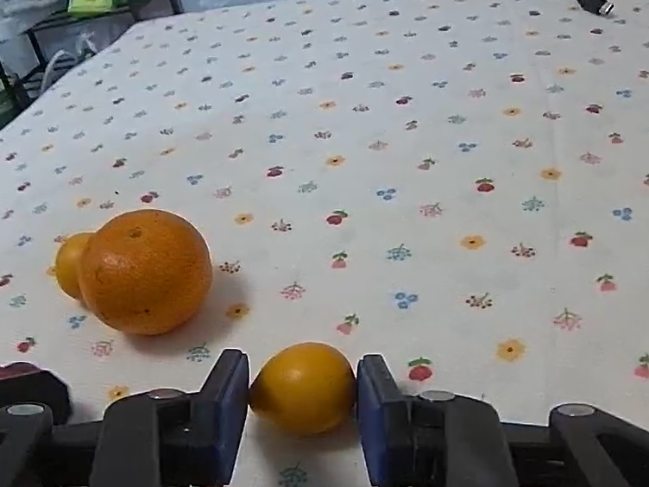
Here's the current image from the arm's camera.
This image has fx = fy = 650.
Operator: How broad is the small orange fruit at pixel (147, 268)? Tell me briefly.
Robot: Something like 43 mm.
